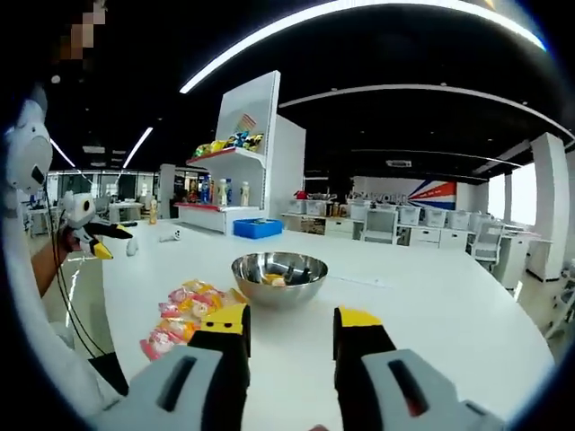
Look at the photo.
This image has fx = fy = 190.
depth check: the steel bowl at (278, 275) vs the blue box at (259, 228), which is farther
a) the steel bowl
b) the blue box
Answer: b
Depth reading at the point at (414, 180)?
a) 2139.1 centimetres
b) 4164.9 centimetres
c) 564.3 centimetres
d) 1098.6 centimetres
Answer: c
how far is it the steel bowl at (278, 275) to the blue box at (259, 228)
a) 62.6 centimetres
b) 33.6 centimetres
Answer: a
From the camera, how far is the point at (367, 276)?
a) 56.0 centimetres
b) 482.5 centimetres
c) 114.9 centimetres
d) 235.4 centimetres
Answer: a
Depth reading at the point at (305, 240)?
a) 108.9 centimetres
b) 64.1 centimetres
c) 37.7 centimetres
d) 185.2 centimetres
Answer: a
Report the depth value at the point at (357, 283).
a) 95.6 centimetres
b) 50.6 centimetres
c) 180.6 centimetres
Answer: b
